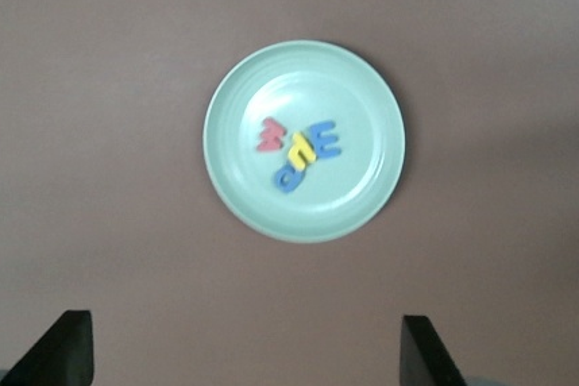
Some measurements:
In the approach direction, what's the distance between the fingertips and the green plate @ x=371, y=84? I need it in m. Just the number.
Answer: 0.347
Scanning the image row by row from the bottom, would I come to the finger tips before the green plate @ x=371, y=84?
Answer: yes
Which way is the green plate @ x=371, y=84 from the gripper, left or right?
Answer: right
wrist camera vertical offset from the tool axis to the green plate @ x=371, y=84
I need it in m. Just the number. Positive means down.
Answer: -0.089
